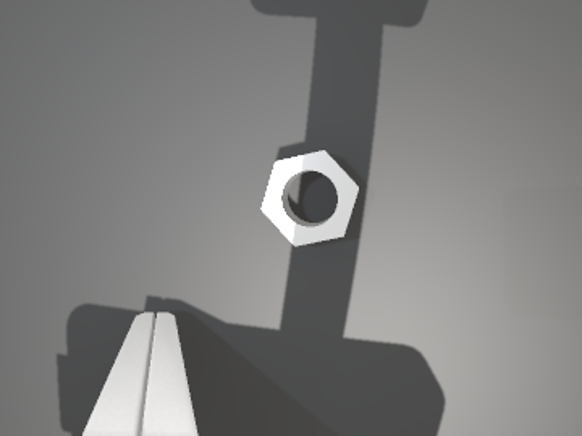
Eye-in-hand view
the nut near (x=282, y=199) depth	11.7 cm.
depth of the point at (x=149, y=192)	13.1 cm.
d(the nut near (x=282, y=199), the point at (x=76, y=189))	5.8 cm.
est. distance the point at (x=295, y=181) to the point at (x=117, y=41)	6.0 cm.
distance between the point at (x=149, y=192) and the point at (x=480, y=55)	8.9 cm.
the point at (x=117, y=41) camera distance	12.9 cm.
